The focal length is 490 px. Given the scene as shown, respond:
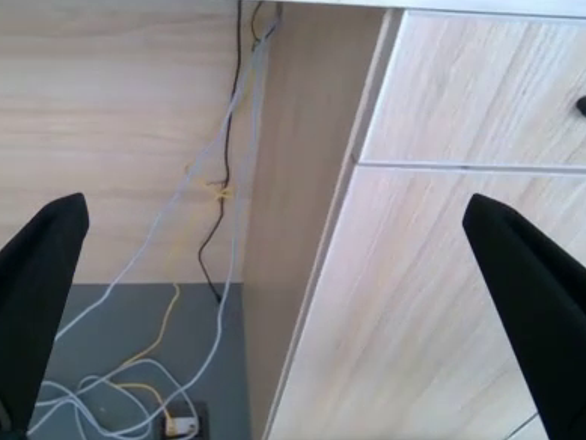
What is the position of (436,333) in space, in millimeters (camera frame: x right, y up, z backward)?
(158, -128, -574)

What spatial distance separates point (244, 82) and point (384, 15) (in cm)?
49.0

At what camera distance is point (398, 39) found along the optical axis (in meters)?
0.32

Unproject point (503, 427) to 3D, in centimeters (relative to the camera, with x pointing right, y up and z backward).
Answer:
(32.1, -31.9, -79.7)

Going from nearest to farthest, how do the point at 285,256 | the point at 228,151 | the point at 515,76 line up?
1. the point at 515,76
2. the point at 285,256
3. the point at 228,151

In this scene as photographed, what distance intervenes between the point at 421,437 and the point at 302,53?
1.994 feet

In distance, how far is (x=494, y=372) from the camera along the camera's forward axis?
0.65 metres

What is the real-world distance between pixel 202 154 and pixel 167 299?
1.250 ft

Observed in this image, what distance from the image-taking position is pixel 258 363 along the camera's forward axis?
865mm

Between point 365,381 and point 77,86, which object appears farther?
point 77,86

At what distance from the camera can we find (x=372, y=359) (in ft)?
1.98

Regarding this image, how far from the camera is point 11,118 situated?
2.672 ft

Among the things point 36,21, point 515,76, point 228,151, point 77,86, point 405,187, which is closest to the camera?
point 515,76

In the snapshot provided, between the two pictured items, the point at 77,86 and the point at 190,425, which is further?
the point at 190,425

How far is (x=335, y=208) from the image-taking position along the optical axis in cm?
43.8

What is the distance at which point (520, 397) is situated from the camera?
0.72 meters

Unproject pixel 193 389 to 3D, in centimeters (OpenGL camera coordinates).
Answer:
(-20.1, -34.7, -100.1)

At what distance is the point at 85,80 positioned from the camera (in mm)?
786

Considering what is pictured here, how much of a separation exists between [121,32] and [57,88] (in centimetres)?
14.8

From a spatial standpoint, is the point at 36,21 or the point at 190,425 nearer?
the point at 36,21

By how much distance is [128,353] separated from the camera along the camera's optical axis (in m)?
1.02

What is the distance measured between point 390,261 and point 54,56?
0.61 m
